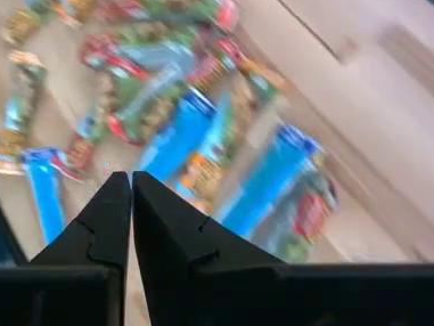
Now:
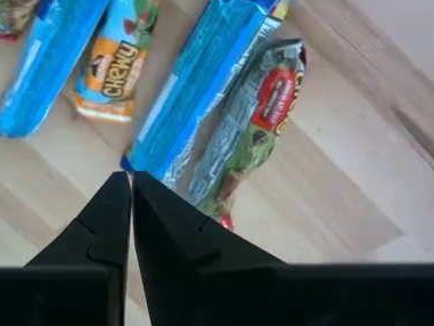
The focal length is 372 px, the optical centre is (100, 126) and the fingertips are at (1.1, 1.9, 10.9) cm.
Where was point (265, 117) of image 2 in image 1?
[301, 228]
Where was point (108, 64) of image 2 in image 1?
[198, 172]
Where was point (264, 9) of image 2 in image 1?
[307, 156]
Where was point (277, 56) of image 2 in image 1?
[311, 185]
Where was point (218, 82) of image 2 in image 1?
[269, 195]
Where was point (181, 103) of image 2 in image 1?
[242, 206]
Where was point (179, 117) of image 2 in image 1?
[239, 216]
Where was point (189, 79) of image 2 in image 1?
[250, 191]
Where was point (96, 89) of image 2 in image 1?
[186, 186]
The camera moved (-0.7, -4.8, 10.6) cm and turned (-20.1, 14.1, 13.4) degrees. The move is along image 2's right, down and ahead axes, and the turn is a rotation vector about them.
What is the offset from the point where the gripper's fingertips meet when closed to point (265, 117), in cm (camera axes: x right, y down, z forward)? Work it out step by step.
Match in image 1: (301, 228)
Lens distortion: small
Without the rotation = (301, 228) rotated by (20.1, -14.1, -13.4) degrees = (194, 58)
Shift in x = 194 - 265 = -71 px
Pixels from centre = 194 - 100 = 94 px
Depth = (focal length * move right - pixels from centre * move ahead) / shift = (372 * (-0.7) - 94 * 10.6) / (-71) = (-260.4 - 996.4) / (-71) = -1256.8 / (-71) = 17.7 cm
Right of the camera = (x - centre x) * depth / focal length = (265 - 100) * 17.7 / 372 = 7.9 cm
Down from the camera = (y - centre y) * depth / focal length = (117 - 126) * 17.7 / 372 = -0.4 cm
From the fingertips = (right, down, depth) - fingertips = (7.9, -0.4, 17.7) - (1.1, 1.9, 10.9) = (6.8, -2.3, 6.8) cm
Between the fingers? no
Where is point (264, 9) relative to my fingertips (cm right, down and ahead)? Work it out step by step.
Match in image 1: (307, 156)
Lens distortion: small
Without the rotation = (307, 156) rotated by (20.1, -14.1, -13.4) degrees = (193, -10)
Shift in x = 193 - 264 = -71 px
Pixels from centre = 193 - 100 = 93 px
Depth = (focal length * move right - pixels from centre * move ahead) / shift = (372 * (-0.7) - 93 * 10.6) / (-71) = (-260.4 - 985.8) / (-71) = -1246.2 / (-71) = 17.6 cm
Right of the camera = (x - centre x) * depth / focal length = (264 - 100) * 17.6 / 372 = 7.8 cm
Down from the camera = (y - centre y) * depth / focal length = (9 - 126) * 17.6 / 372 = -5.5 cm
From the fingertips = (right, down, depth) - fingertips = (7.8, -5.5, 17.6) - (1.1, 1.9, 10.9) = (6.7, -7.4, 6.7) cm
Between the fingers? no
